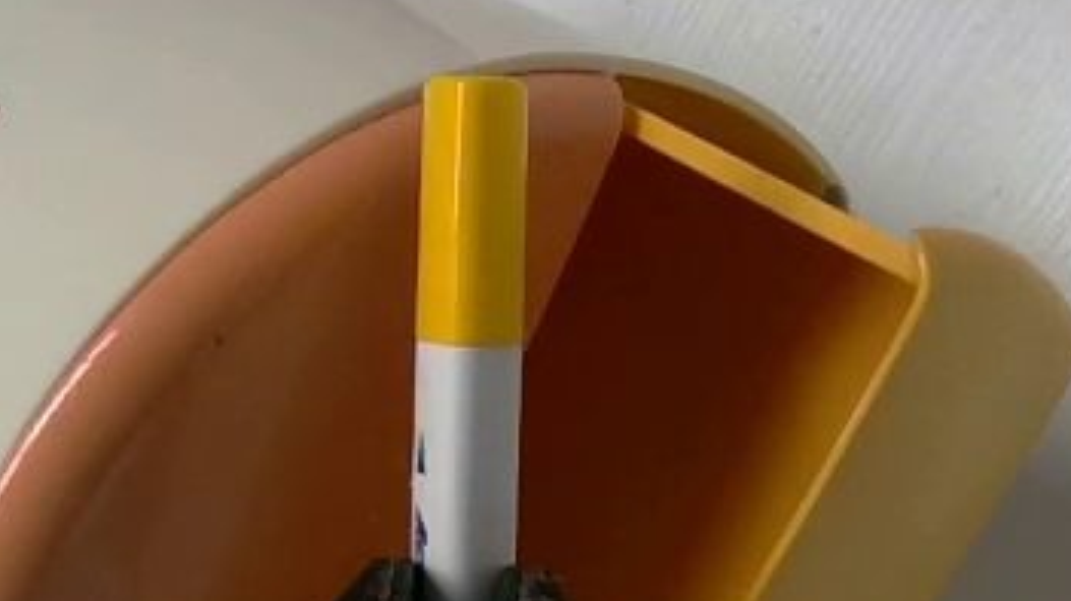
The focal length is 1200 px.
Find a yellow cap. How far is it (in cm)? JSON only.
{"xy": [477, 114], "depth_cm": 13.3}
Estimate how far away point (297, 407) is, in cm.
17.0
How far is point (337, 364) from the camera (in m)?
0.171
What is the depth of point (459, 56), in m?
0.173
